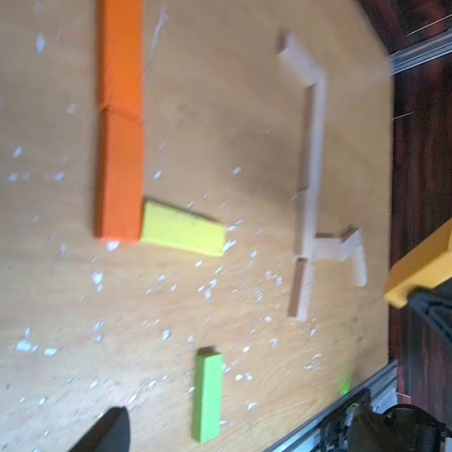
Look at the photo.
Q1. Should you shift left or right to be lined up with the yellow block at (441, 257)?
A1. right

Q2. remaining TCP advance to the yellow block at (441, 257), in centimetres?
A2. 8.9

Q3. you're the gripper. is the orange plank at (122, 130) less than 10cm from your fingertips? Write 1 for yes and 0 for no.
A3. 0

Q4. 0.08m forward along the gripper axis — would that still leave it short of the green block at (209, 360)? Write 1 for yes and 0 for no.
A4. 1

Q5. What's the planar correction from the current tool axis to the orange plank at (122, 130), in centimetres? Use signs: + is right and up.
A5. -8.2, 6.8

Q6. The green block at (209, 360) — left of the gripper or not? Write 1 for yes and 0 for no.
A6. 1

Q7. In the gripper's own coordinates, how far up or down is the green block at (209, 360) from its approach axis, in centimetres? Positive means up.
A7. -12.5

